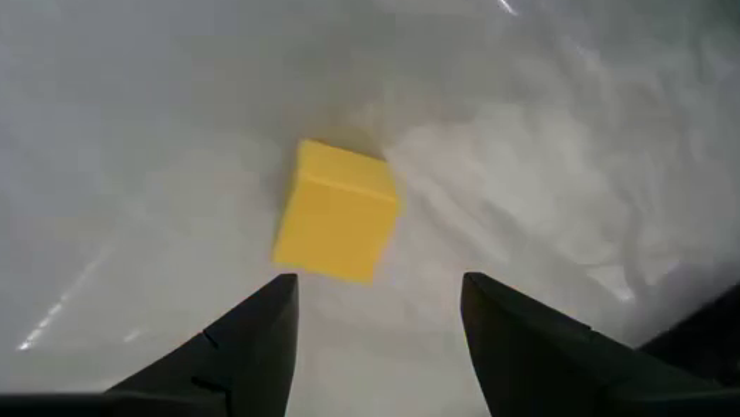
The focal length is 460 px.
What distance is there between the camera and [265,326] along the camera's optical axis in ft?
0.252

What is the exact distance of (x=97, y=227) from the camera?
142 mm

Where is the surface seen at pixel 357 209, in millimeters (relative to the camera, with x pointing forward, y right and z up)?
(119, -3, 0)

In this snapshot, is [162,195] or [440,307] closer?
[162,195]

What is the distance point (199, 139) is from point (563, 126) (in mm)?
108

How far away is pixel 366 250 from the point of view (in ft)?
0.409

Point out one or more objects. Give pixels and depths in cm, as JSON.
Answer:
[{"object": "lone yellow cube", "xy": [338, 210], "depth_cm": 11.9}]

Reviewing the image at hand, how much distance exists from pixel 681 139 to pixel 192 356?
154 mm

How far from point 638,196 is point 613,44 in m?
0.052

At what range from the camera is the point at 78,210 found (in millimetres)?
139

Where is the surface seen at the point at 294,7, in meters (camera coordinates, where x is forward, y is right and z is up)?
(0.119, -0.020, 0.052)

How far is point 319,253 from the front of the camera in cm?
12.4

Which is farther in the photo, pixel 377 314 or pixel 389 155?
pixel 377 314

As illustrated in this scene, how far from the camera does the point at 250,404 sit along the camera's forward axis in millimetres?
67

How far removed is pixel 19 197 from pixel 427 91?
128 mm

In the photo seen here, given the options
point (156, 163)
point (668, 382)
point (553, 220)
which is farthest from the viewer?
point (553, 220)

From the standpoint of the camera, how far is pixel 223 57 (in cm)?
12.3

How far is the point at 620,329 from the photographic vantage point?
0.185m
